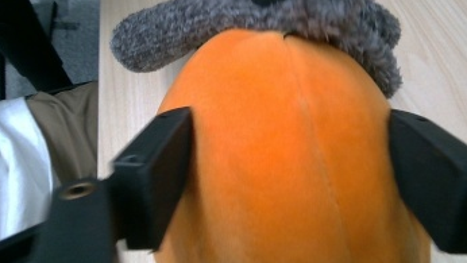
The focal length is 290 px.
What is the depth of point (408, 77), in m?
0.227
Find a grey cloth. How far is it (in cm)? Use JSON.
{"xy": [331, 14], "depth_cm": 10.2}
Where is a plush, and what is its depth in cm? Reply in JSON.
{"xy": [288, 80], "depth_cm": 9.6}
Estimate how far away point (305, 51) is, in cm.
10.5
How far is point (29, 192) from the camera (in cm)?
25.7
